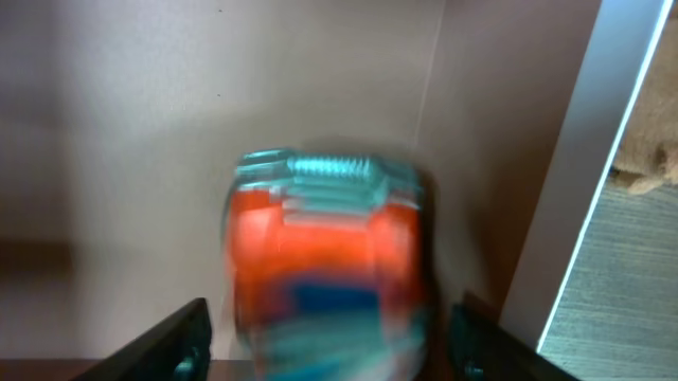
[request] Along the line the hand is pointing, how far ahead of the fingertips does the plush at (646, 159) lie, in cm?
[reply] 5.5 cm
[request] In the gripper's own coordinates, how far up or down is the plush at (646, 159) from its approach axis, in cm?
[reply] 2.7 cm up
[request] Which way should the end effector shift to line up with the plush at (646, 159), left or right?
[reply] right
